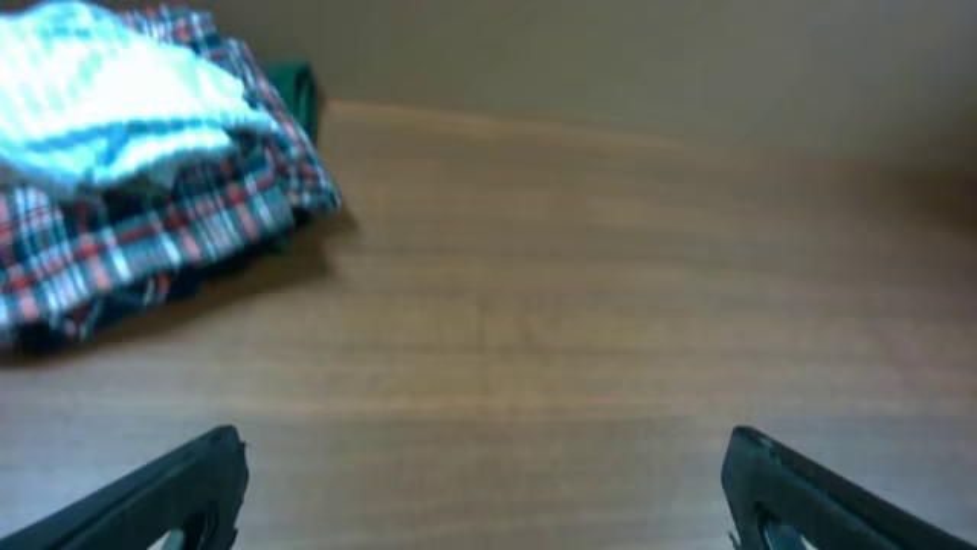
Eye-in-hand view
| tip-to-garment near (119,107) offset | 8.2 inches left, 1.4 inches up and 8.6 inches forward. |
| the plaid cloth near (96,252) fingertip range | 11.7 inches. |
